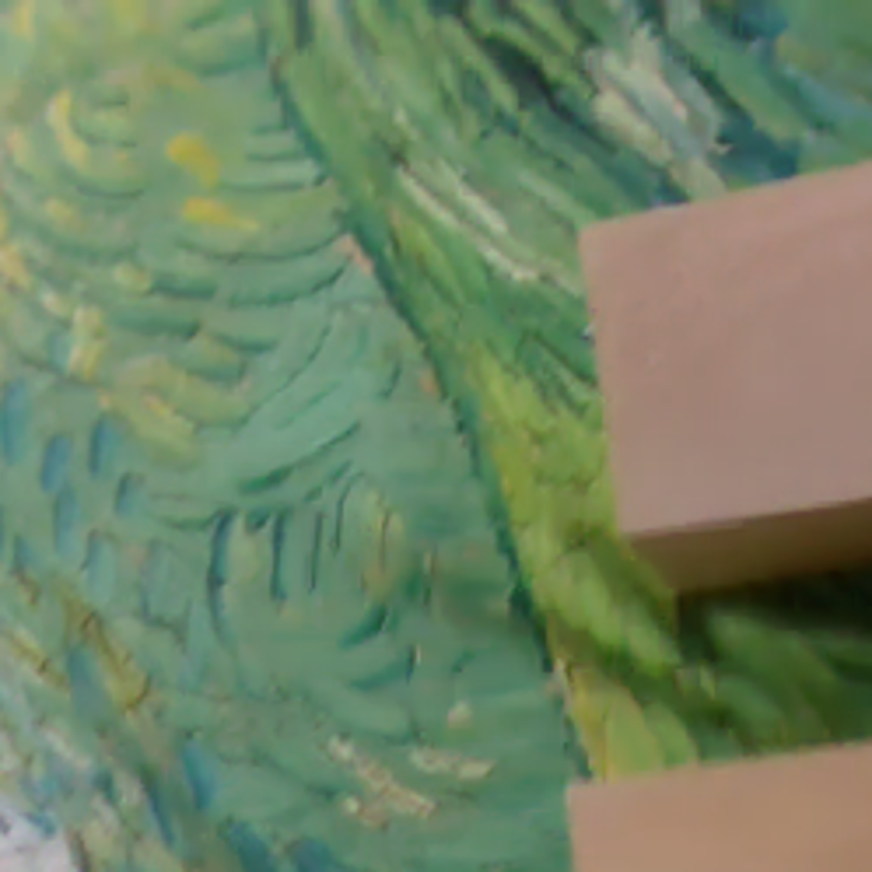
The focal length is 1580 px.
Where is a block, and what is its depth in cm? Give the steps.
Location: (779, 460)
Endpoints: (732, 193), (800, 572)
Size in pixels = √((800 - 732)² + (572 - 193)²) = 385 px
Physical size ≈ 7.2 cm
Depth = focal length × physical size / size in pixels = 1580 × 7.2 / 385 = 29.5 cm
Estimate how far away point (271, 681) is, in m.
0.346
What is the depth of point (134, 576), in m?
0.358
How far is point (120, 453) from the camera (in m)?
0.364
